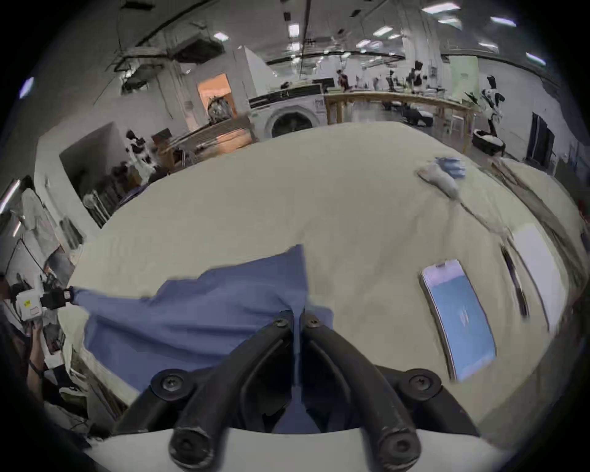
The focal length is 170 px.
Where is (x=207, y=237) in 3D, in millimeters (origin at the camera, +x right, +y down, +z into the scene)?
(-192, 3, 354)

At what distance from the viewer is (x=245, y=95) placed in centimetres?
442.6

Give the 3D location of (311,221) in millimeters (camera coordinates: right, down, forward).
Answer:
(29, -27, 315)

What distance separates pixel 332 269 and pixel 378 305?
8.0cm

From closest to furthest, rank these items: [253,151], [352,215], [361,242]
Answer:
[361,242], [352,215], [253,151]

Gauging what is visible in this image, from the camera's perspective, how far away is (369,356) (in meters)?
0.147

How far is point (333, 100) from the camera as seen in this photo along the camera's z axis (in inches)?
43.65

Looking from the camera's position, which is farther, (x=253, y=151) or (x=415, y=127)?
(x=415, y=127)

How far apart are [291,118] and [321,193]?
1.217 m

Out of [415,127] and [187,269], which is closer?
[187,269]

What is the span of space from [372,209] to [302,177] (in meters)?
0.215

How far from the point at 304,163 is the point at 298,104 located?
101.1 cm

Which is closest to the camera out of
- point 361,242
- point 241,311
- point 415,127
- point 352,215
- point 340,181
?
point 241,311

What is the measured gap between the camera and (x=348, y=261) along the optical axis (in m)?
0.237

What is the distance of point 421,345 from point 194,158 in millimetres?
2269

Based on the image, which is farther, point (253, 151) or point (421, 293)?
point (253, 151)

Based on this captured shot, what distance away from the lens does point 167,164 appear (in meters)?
3.809

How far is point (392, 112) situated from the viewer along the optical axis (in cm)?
416.8

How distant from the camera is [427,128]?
2.559 metres

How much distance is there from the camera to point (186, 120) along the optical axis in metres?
4.235

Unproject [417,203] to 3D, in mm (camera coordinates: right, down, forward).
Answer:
(237, -62, 280)

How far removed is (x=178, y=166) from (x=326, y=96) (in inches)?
184.89

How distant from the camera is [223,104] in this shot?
4.104 ft
